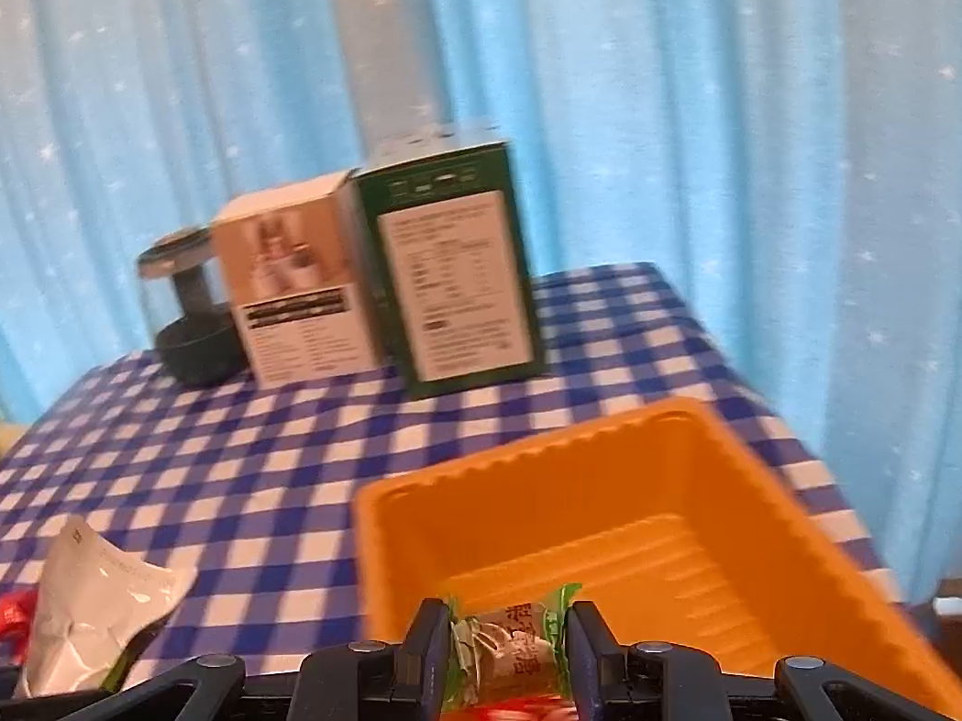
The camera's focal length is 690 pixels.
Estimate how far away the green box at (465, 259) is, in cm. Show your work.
Physical span ≈ 11.9 cm
Edges: (378, 275), (524, 249)
Span in the image = sqrt((524 - 378)^2 + (275 - 249)^2) = 148 px
Distance from the camera = focal length * physical span / span in the image = 690 * 11.9 / 148 = 55.5 cm
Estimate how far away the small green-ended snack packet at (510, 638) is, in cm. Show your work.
Physical span ≈ 1.9 cm
Edges: (507, 606), (517, 696)
Span in the image = sqrt((517 - 507)^2 + (696 - 606)^2) = 91 px
Distance from the camera = focal length * physical span / span in the image = 690 * 1.9 / 91 = 14.4 cm
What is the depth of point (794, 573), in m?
0.31
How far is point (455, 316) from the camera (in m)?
0.56
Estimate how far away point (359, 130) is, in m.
0.74
